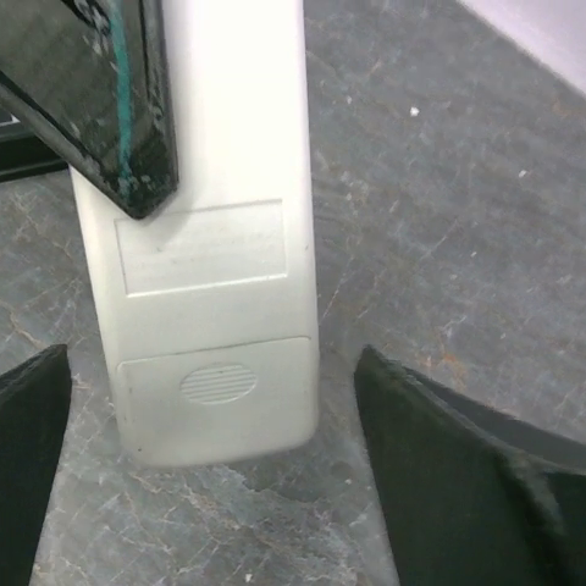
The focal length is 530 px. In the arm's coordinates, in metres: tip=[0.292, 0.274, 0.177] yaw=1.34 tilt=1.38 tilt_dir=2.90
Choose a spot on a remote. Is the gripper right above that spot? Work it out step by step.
Remote: at (200, 269)
Where the gripper would land: (212, 354)
Gap right in the picture ≈ -0.006 m
Gap up in the picture ≈ 0.007 m
Picture right, in the arm's axes = (cos(yaw), sin(yaw)) = (cos(1.34), sin(1.34)) = (0.229, 0.973)
Picture up, in the arm's axes = (-sin(yaw), cos(yaw)) = (-0.973, 0.229)
Move = gap right · picture right + gap up · picture up = -0.006 · (0.229, 0.973) + 0.007 · (-0.973, 0.229) = (-0.008, -0.004) m
Target = tip + move = (0.292, 0.274) + (-0.008, -0.004) = (0.284, 0.270) m
Distance to move = √((-0.008)² + (-0.004)²) = 0.009 m
Lined up (within 0.02 m)? 0.009 < 0.02, so yes
